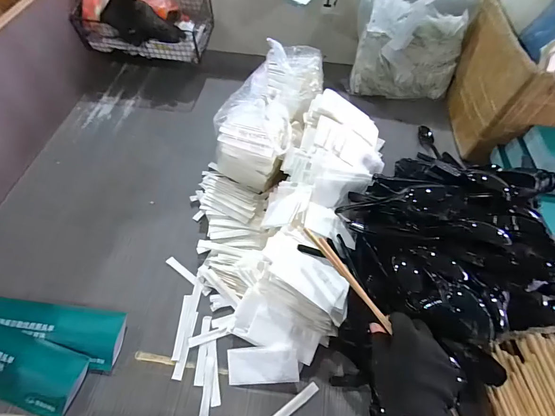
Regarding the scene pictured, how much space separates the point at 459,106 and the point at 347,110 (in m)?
0.299

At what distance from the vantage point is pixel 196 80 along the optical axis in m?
0.793

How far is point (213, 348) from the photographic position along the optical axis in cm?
45.8

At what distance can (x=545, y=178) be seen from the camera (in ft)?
1.424

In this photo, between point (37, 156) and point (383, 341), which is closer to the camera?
point (383, 341)

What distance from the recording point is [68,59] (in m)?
0.684

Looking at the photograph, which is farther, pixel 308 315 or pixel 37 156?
pixel 37 156

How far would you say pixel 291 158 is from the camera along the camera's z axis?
55.4cm

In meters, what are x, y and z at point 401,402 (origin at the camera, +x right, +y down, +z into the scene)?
(0.127, 0.199, 0.328)

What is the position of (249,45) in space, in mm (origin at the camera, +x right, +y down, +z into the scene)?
(-71, -410, 806)

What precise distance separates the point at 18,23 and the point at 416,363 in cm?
82.1

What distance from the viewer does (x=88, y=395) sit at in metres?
0.422

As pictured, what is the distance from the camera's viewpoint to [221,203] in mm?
552

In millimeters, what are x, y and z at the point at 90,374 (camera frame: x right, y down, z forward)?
(-252, 225, 432)

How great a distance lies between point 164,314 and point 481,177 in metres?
0.507

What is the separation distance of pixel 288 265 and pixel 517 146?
1.642 feet

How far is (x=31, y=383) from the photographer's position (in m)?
0.422

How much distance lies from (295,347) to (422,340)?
162 mm

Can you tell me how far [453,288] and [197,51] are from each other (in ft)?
2.222

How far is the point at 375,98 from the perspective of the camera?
79.0 cm

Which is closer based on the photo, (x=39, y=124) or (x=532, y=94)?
(x=532, y=94)

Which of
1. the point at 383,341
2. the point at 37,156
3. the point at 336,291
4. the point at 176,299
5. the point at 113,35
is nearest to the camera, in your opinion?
the point at 383,341

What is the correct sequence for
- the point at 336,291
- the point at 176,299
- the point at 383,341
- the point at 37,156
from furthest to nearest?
the point at 37,156, the point at 176,299, the point at 336,291, the point at 383,341
